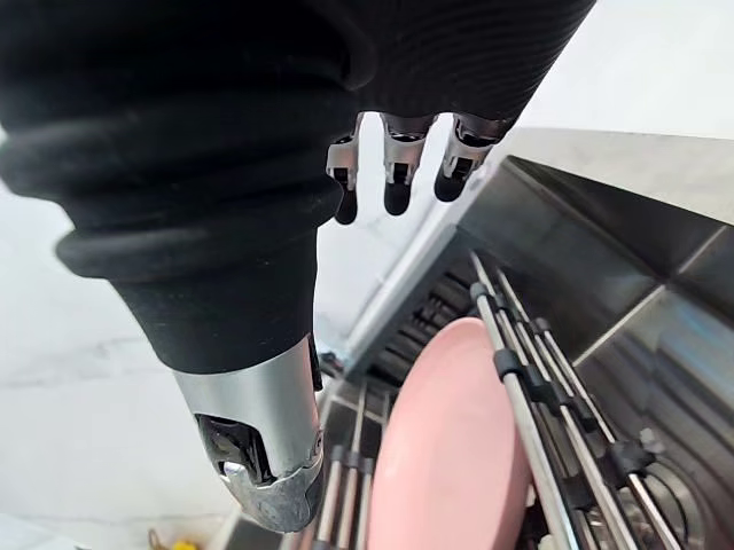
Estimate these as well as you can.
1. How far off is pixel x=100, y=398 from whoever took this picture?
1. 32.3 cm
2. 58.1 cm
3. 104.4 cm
2
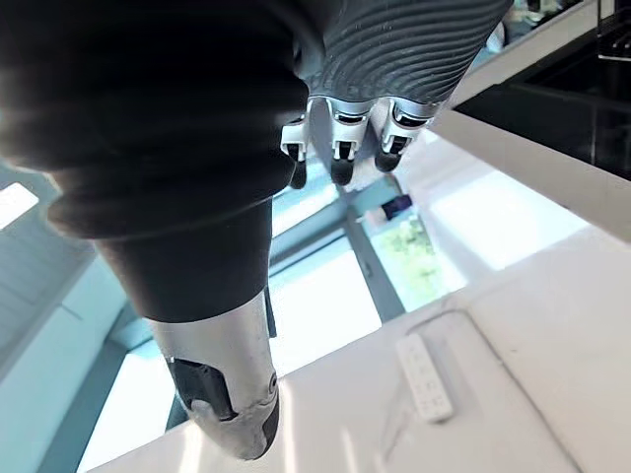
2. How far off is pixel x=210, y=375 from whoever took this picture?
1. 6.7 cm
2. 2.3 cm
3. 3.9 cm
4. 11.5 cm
1
